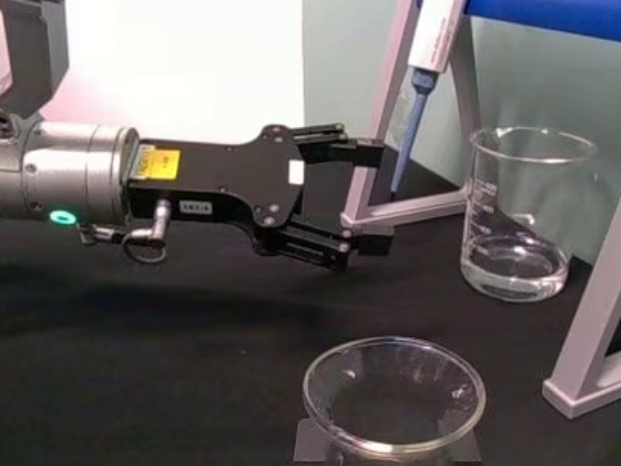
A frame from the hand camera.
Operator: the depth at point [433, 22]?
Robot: ~446mm
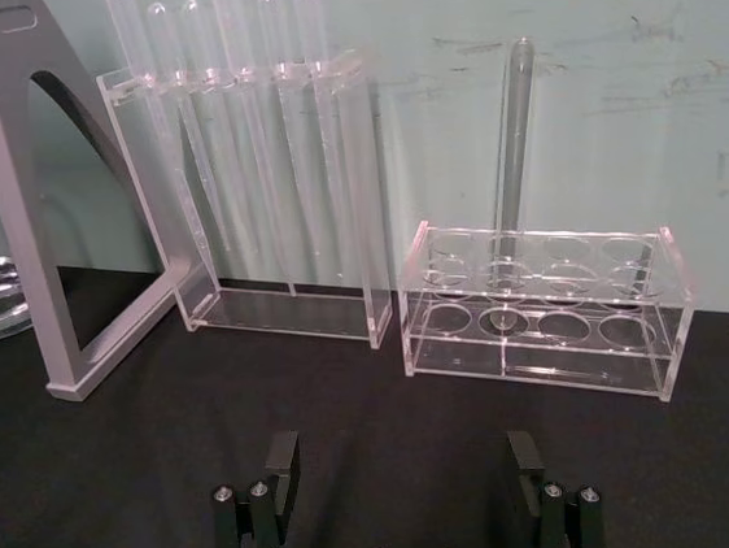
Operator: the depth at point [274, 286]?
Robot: ~441mm
